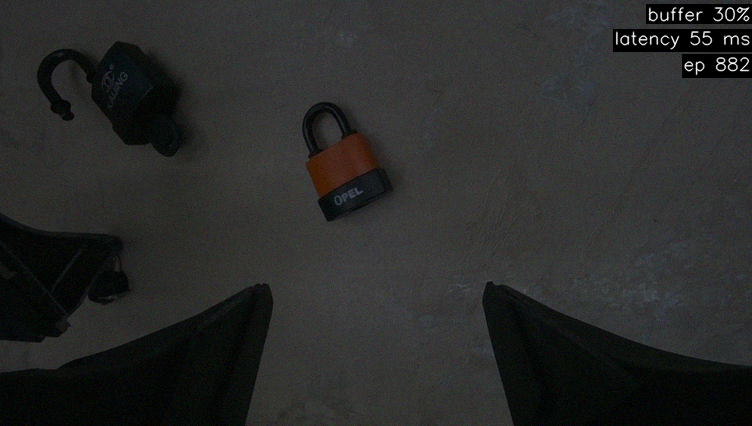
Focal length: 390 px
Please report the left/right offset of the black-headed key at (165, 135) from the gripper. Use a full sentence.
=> Lining my fingers up with the black-headed key at (165, 135) takes a sideways move of 15.2 centimeters left.
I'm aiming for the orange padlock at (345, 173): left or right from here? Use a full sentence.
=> To line up with the orange padlock at (345, 173), the gripper must shift left.
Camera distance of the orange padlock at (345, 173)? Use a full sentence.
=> Seen from the camera, the orange padlock at (345, 173) lies at a depth of 23.6 centimeters.
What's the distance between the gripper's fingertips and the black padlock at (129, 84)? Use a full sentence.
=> The black padlock at (129, 84) lies roughly 23.7 centimeters from the fingertips.
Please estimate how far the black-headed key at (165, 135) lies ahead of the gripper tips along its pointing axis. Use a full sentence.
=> The fingertips would come level with the black-headed key at (165, 135) after a forward move of 14.6 centimeters.
